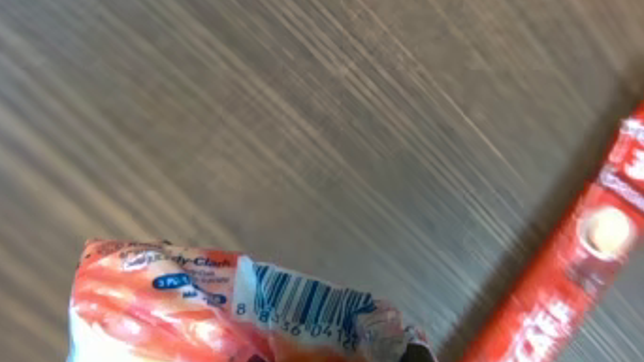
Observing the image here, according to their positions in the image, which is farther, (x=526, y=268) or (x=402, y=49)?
(x=526, y=268)

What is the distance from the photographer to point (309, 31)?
0.171 m

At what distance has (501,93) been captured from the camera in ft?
0.615

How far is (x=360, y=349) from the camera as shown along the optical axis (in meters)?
0.085

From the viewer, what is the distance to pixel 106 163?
170 millimetres

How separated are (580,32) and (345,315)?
14.1 cm

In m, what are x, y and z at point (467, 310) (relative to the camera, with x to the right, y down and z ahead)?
(0.049, 0.043, 0.204)

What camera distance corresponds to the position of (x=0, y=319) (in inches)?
6.94

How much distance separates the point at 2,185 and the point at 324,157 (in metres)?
0.088

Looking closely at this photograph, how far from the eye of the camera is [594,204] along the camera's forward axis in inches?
7.61

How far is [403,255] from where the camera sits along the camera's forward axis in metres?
0.194

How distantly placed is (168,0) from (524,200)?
12.5 centimetres

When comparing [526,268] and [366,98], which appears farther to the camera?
[526,268]

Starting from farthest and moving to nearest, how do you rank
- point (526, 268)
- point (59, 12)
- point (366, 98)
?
1. point (526, 268)
2. point (366, 98)
3. point (59, 12)

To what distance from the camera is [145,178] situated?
0.173m

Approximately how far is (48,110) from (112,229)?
37 mm

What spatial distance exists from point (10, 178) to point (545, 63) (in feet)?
0.521

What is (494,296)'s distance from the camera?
0.205 m

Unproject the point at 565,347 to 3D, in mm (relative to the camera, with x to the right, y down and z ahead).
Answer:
(87, 60, 216)

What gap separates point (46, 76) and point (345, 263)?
100 mm

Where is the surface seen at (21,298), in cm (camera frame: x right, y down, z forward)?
(-8.5, 3.3, 17.6)

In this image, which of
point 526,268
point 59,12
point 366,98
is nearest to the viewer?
point 59,12
